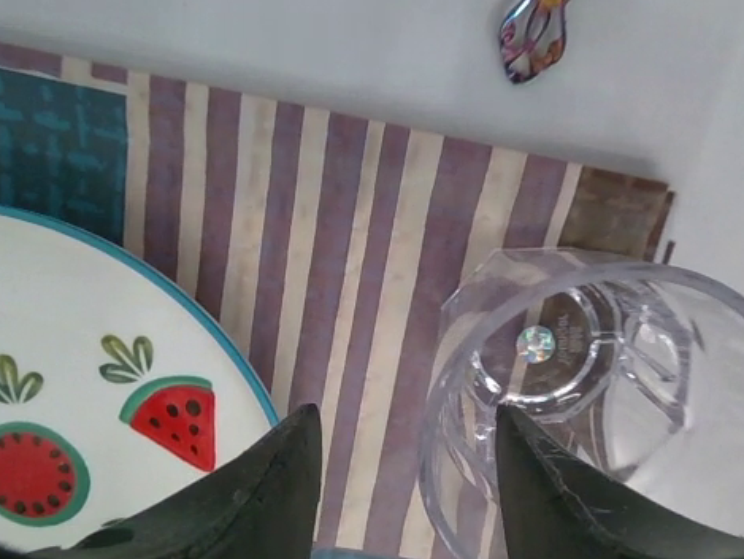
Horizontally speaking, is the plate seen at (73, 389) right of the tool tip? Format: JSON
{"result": false}
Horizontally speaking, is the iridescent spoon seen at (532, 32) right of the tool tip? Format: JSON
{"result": true}
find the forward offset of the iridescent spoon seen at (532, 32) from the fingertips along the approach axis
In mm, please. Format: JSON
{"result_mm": 112}
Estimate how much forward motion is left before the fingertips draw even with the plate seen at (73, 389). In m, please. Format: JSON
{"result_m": 0.042}
